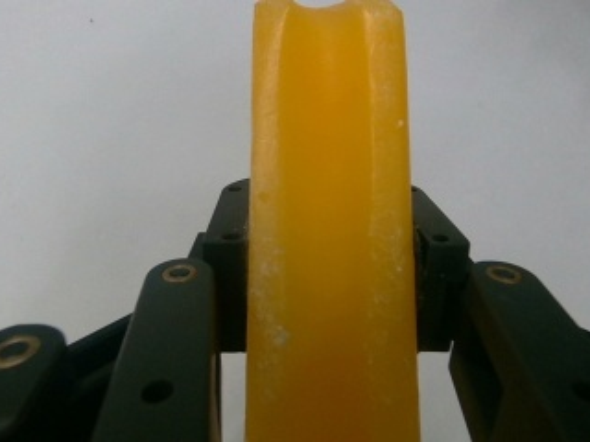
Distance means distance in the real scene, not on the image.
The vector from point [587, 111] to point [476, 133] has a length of 6.5 cm.
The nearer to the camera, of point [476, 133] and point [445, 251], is point [445, 251].
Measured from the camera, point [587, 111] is 21.8 cm away.
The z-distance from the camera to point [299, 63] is 8.6 cm.
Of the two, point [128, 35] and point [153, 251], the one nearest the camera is point [153, 251].
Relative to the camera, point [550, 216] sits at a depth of 20.4 cm.
